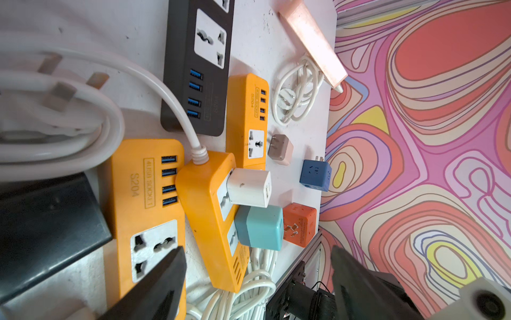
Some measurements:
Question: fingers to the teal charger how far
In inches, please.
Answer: The gap is 3.4 inches.

